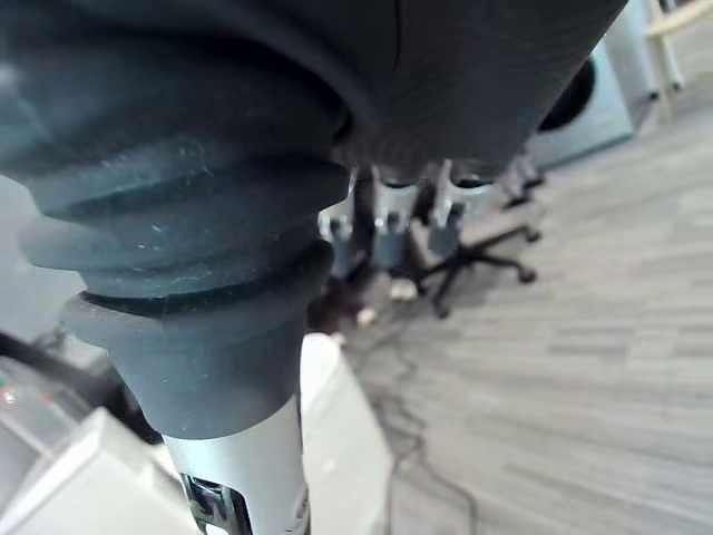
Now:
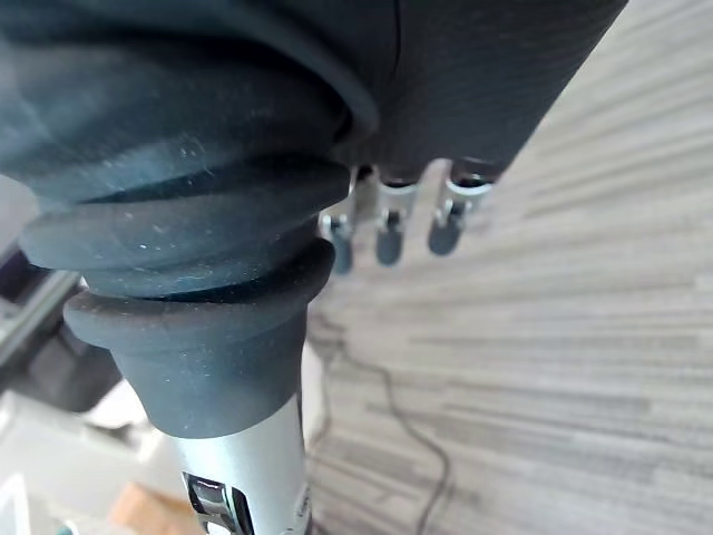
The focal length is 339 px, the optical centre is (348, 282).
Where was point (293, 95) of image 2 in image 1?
on the gripper
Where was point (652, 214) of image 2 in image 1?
out of view
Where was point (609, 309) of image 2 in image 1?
out of view
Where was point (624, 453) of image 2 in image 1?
out of view
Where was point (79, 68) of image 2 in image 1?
on the gripper
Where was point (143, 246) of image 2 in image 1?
on the gripper
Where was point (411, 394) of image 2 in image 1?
out of view
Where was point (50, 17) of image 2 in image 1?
on the gripper
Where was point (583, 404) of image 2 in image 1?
out of view
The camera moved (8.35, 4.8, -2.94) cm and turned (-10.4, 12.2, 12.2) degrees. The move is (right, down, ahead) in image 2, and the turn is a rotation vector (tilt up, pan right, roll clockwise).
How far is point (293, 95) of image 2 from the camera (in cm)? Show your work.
Match in image 1: it moves with the camera, so can't triangulate
Depth ≈ 5.4 cm
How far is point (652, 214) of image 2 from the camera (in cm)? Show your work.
Match in image 1: out of view, so can't triangulate
Depth ≈ 62.9 cm
